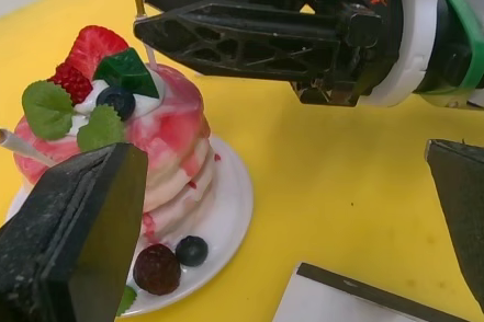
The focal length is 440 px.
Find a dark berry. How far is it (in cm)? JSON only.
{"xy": [192, 249], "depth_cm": 19.5}
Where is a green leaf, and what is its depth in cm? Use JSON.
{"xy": [47, 106], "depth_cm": 17.0}
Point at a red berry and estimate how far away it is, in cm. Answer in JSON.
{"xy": [67, 77], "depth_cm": 17.4}
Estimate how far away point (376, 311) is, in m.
0.183
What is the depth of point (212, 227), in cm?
20.8
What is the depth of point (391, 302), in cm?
18.7
